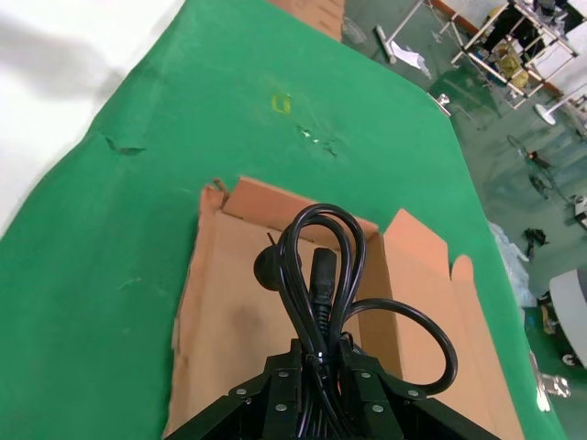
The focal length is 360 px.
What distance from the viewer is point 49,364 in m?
0.247

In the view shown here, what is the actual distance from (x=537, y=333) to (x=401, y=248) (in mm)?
2002

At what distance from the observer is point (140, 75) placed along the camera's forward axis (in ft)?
1.307

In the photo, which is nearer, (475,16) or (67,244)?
(67,244)

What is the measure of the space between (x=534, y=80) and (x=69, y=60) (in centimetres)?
497.8

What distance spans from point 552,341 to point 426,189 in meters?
1.929

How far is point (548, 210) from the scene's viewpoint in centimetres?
300.6

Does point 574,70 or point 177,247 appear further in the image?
point 574,70

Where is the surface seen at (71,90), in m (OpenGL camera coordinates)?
(-0.240, 0.141, -0.380)

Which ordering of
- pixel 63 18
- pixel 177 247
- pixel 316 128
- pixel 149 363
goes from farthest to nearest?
pixel 316 128, pixel 63 18, pixel 177 247, pixel 149 363

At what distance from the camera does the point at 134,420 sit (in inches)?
10.03

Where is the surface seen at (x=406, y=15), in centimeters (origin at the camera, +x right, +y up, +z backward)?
(122.6, 228.4, -392.5)

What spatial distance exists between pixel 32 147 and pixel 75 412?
0.773 feet

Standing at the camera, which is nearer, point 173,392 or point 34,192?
point 173,392

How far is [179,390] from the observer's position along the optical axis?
0.243 m

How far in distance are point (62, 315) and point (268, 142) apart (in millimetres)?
313

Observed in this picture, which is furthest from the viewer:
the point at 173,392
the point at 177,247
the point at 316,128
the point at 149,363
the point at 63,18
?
the point at 316,128

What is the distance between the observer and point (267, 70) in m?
0.577

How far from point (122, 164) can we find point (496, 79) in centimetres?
472.4

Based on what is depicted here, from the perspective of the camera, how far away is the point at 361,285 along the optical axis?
414 millimetres

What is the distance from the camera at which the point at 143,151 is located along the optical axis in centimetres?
37.5

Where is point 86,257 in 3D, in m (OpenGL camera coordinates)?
(-0.173, -0.029, -0.295)

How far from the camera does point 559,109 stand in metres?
5.001
